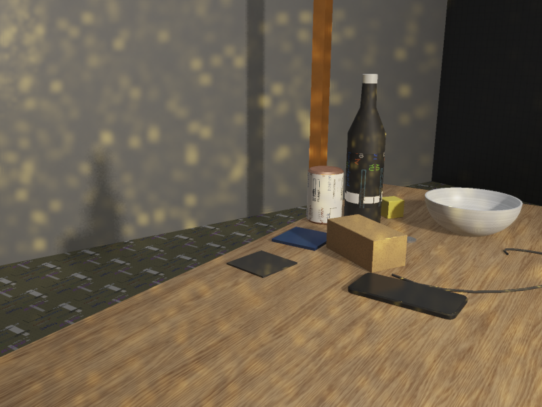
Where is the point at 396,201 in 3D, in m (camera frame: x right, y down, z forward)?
(0.268, -0.005, 1.153)

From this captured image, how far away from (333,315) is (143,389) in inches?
10.74

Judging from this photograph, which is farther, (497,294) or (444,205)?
(444,205)

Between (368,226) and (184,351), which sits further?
(368,226)

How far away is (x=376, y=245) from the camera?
85.7cm

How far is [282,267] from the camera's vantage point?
87.8 centimetres

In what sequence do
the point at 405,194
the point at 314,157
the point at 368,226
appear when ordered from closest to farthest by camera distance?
the point at 368,226 → the point at 405,194 → the point at 314,157

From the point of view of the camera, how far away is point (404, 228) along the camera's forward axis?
1.095 m

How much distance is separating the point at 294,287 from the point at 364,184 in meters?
0.346

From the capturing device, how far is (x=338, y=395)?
1.815ft

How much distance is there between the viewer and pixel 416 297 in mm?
761

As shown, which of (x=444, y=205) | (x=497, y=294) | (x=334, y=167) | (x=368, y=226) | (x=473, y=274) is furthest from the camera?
(x=334, y=167)

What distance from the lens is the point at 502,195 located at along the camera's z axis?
110.9 centimetres

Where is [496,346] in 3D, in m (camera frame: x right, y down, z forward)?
(0.270, 0.172, 0.648)

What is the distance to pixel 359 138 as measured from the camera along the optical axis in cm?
105.8

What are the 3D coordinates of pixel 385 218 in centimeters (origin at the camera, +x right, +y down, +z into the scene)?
(24.6, 3.3, 115.9)

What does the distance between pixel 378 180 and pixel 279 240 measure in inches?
9.60

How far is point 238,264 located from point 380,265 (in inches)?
9.09

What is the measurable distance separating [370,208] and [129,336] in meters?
0.587

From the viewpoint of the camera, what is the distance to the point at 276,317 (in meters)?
0.716

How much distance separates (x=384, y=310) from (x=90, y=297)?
2.103m

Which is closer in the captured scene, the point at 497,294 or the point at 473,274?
the point at 497,294

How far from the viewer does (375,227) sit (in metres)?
0.919
